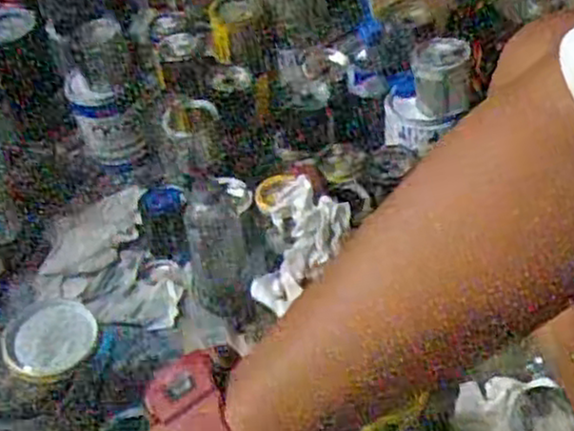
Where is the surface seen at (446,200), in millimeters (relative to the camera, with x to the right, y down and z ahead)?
(77, -7, 358)

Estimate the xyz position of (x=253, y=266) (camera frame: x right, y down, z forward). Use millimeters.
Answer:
(-42, 64, 938)

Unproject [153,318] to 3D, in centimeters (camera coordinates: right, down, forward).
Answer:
(-16.2, 12.5, 89.9)

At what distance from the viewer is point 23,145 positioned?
41.04 inches

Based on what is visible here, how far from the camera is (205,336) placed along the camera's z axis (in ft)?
2.922

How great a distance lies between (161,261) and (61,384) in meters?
0.287

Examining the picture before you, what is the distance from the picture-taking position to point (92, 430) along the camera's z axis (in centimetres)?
69.8

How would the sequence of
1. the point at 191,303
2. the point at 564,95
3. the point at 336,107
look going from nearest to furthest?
the point at 564,95 → the point at 191,303 → the point at 336,107

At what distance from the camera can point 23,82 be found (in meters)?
1.048

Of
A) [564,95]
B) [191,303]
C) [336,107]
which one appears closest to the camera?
[564,95]

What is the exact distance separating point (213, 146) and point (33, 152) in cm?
26.1

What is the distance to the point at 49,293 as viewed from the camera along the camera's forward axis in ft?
3.069

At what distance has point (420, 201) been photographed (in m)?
0.356

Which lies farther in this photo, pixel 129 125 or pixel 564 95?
pixel 129 125

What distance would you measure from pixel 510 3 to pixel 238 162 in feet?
1.398

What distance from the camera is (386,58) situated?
1.020m

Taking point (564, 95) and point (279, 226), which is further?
point (279, 226)

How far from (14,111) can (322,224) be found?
486 mm

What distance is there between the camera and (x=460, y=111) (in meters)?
0.974

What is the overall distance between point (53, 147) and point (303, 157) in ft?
1.173

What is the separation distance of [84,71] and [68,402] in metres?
0.509

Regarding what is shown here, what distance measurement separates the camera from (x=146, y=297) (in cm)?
91.4

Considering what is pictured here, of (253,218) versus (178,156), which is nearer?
(253,218)
